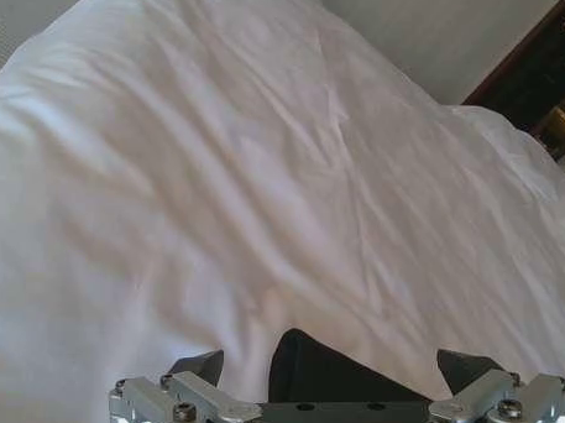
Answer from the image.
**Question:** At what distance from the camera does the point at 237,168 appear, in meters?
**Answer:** 0.440

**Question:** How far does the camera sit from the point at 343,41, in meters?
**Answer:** 1.129

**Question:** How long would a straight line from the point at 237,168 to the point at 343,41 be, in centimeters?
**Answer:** 79.2

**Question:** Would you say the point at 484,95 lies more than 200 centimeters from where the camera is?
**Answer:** Yep.

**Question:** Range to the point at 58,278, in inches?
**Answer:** 9.1

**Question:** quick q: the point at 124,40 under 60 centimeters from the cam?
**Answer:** Yep.

